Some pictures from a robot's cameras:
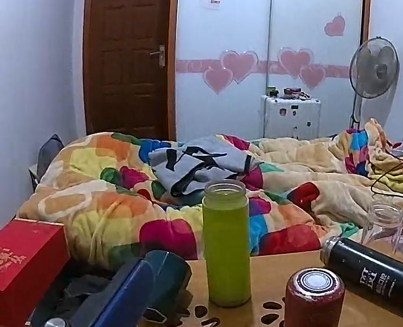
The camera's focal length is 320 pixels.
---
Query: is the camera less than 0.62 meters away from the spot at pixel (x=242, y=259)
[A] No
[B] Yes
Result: B
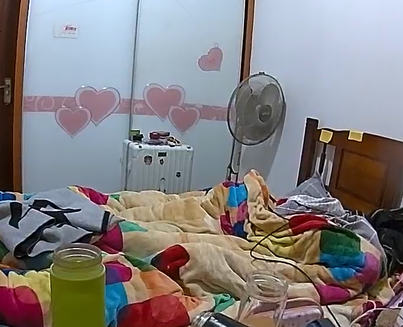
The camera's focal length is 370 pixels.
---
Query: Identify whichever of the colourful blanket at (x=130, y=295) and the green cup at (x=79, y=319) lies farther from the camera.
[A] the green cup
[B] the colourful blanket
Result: B
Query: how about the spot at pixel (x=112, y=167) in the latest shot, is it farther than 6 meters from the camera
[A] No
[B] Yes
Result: A
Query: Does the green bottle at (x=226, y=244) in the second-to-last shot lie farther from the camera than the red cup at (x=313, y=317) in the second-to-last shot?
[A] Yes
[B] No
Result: A
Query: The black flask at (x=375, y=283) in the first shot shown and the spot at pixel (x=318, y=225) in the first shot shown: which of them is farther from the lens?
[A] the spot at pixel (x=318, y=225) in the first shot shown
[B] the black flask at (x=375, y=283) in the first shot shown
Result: A
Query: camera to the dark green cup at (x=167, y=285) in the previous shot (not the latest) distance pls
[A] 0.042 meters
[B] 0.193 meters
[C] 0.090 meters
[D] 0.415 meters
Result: D
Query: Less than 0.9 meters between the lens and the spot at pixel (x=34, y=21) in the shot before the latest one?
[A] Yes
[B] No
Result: B
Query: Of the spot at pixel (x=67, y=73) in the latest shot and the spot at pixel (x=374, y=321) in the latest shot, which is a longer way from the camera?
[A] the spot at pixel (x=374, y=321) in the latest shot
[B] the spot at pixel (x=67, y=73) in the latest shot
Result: B
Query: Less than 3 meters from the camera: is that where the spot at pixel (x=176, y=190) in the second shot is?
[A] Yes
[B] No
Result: A
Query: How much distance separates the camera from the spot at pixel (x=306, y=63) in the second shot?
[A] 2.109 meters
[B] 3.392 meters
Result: A
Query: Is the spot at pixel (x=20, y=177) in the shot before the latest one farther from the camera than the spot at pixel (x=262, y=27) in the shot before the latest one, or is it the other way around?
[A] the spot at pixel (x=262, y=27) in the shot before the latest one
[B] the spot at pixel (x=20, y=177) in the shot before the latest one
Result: A
